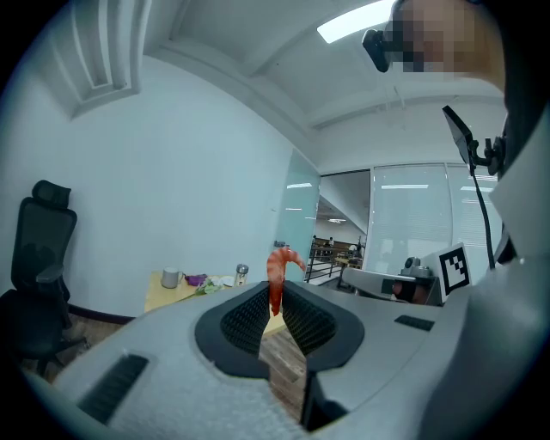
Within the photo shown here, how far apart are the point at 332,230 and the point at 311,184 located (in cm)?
259.4

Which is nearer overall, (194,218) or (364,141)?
(194,218)

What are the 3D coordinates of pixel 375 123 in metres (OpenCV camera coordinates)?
(1.762, -1.681, 1.627)

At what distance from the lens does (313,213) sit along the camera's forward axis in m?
2.121

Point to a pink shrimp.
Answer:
(277, 273)

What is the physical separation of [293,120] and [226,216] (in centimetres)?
205.1

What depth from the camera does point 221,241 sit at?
1.188 meters

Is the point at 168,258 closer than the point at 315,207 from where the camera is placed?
Yes

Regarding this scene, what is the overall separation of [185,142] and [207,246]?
3.121 feet

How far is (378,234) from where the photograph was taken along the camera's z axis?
56.36 inches

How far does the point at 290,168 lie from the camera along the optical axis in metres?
1.728

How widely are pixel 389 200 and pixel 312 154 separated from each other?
171.0 centimetres

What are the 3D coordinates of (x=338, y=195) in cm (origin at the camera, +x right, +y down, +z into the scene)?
(171.7, -62.9, 328.8)

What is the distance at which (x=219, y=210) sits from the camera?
45.82 inches

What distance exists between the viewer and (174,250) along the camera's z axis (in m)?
0.899

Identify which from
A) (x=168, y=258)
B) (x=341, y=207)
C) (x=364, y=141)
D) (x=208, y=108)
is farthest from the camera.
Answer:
(x=341, y=207)

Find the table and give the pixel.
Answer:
(159, 292)

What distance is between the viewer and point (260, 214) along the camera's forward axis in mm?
1491

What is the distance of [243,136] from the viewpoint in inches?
49.87
